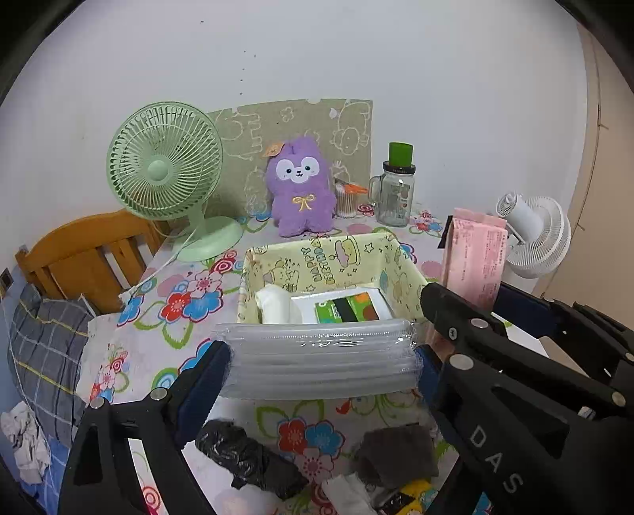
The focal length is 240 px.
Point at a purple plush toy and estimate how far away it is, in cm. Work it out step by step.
Location: (304, 201)
Endpoints: (271, 192), (328, 182)
Apparent size = √((328 - 271)² + (192 - 182)²) = 58 px
Physical size ≈ 12.2 cm
Distance from the camera = focal length × physical size / apparent size = 240 × 12.2 / 58 = 50.5 cm
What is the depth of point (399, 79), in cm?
42.1
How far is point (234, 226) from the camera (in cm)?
52.7
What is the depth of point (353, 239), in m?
0.32
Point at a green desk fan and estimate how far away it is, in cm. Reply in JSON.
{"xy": [166, 152], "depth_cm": 28.2}
